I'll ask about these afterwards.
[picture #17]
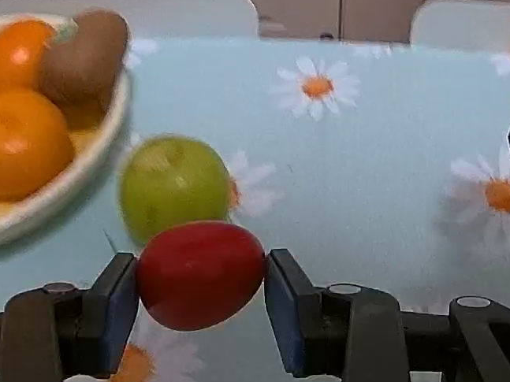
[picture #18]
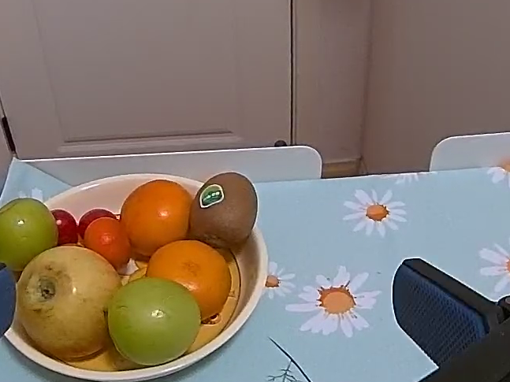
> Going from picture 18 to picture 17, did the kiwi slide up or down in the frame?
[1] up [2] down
[1] up
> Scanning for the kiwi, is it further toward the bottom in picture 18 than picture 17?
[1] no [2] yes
[2] yes
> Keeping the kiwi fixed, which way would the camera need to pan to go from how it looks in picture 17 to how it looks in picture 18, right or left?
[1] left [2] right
[1] left
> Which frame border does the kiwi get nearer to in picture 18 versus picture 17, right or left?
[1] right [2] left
[1] right
